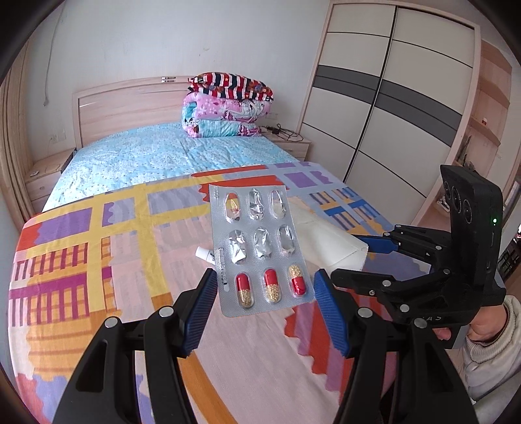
the blister pack aperture needed (millimetres) ... 56
farther from lens, the patterned bedspread near <125, 259> or the blister pack ... patterned bedspread
direct distance the headboard near <160, 106>–the blister pack near <263, 274> (millimetres) ... 1848
